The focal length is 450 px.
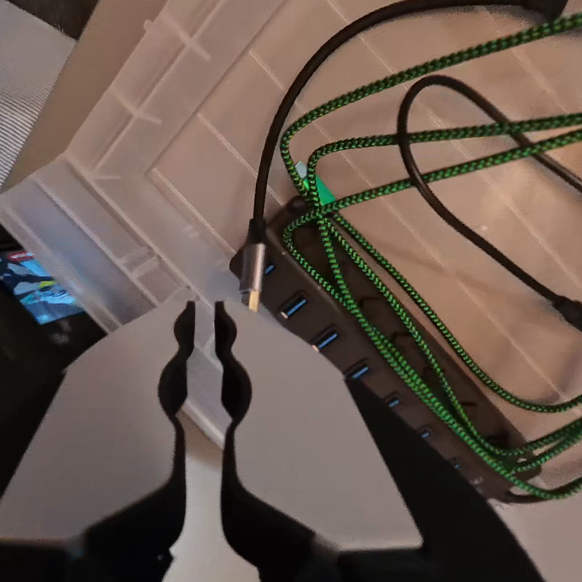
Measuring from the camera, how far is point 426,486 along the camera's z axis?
76 millimetres

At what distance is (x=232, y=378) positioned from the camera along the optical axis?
0.322 feet

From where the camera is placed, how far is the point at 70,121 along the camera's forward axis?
22.5 cm

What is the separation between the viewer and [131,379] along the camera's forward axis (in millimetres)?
89

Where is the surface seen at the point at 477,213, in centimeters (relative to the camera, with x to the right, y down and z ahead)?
(7.8, -3.2, 22.2)

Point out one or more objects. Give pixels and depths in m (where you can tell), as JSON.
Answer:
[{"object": "lit screen", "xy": [19, 286], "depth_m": 0.149}, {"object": "loose silver plug", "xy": [251, 274], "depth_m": 0.194}, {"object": "clear plastic bin", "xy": [112, 245]}]

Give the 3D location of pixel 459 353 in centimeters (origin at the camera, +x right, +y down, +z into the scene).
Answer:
(7.7, 3.2, 23.2)

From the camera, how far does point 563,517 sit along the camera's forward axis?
9.74 inches

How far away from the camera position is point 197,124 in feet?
0.72

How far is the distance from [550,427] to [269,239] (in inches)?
6.66

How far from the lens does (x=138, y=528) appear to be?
0.06 meters

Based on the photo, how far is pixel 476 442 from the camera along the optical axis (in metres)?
0.22
